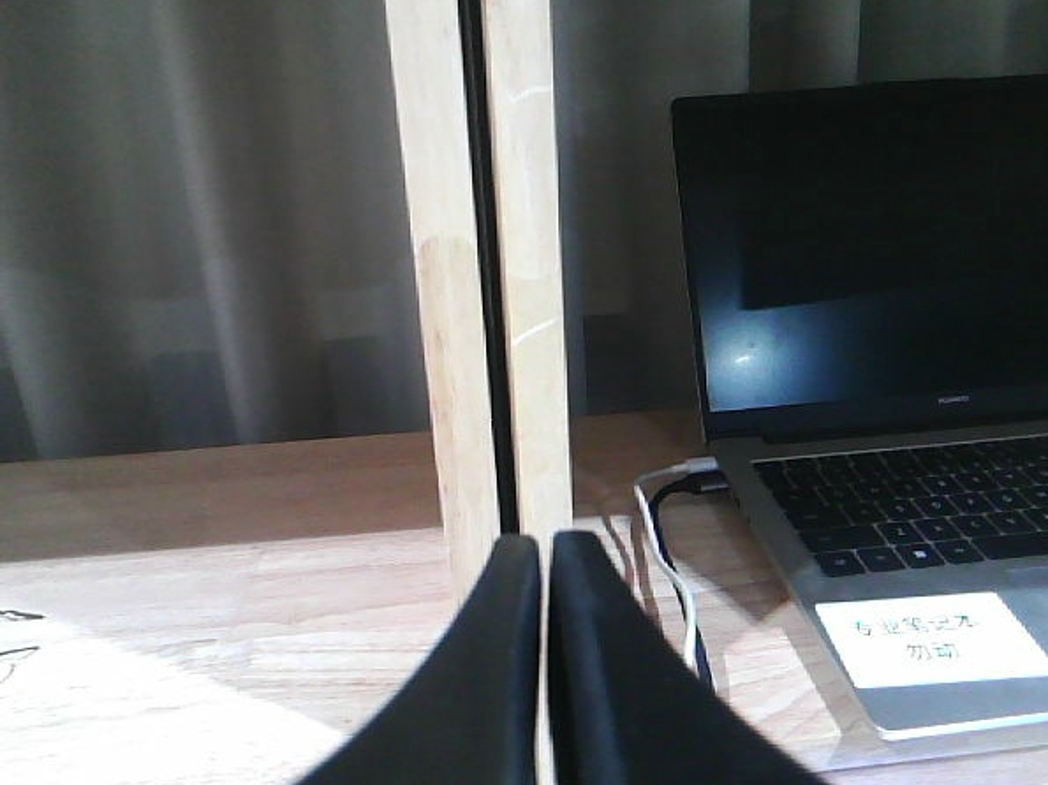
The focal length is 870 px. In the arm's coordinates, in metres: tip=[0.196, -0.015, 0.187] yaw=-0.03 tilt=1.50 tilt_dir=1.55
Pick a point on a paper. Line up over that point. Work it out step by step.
Paper: pixel (918, 641)
Where the gripper would land: below the picture
Error right in the picture ≈ 0.140 m
Error up in the picture ≈ 0.166 m
Picture right, in the arm's axes = (cos(yaw), sin(yaw)) = (cos(-0.03), sin(-0.03)) = (1.000, -0.030)
Picture up, in the arm's axes = (-sin(yaw), cos(yaw)) = (0.030, 1.000)
Move = error right × picture right + error up × picture up = 0.140 × (1.000, -0.030) + 0.166 × (0.030, 1.000) = (0.145, 0.162) m
Target = tip + move = (0.196, -0.015) + (0.145, 0.162) = (0.341, 0.147) m
Length of the move = √(0.145² + 0.162²) = 0.217 m
Lined up before the move (within 0.02 m)? 0.217 ≥ 0.02, so no
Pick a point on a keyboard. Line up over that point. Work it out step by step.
Keyboard: pixel (1024, 497)
Where the gripper would land: below the picture
Error right in the picture ≈ 0.233 m
Error up in the picture ≈ 0.266 m
Picture right, in the arm's axes = (cos(yaw), sin(yaw)) = (cos(-0.03), sin(-0.03)) = (1.000, -0.030)
Picture up, in the arm's axes = (-sin(yaw), cos(yaw)) = (0.030, 1.000)
Move = error right × picture right + error up × picture up = 0.233 × (1.000, -0.030) + 0.266 × (0.030, 1.000) = (0.241, 0.259) m
Target = tip + move = (0.196, -0.015) + (0.241, 0.259) = (0.437, 0.244) m
Length of the move = √(0.241² + 0.259²) = 0.354 m
Lined up before the move (within 0.02 m)? 0.354 ≥ 0.02, so no
